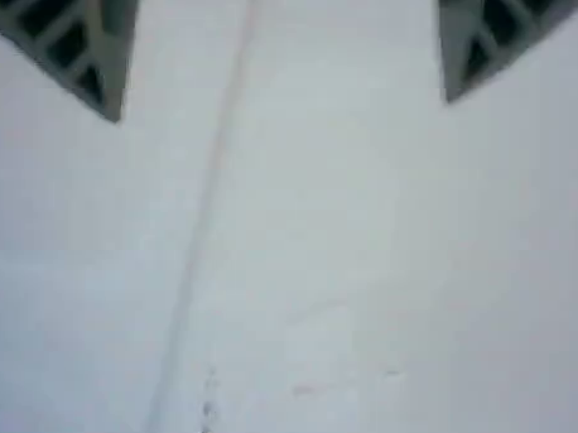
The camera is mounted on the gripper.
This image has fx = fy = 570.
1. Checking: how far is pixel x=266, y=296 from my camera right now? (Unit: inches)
8.4 inches
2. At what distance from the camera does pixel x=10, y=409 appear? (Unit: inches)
8.1 inches
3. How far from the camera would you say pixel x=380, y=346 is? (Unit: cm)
21.8 centimeters
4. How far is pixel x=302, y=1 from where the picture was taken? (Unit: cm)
21.1 centimeters
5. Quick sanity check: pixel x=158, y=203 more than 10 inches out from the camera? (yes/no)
No
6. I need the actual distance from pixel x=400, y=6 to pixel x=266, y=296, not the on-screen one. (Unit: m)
0.117 meters
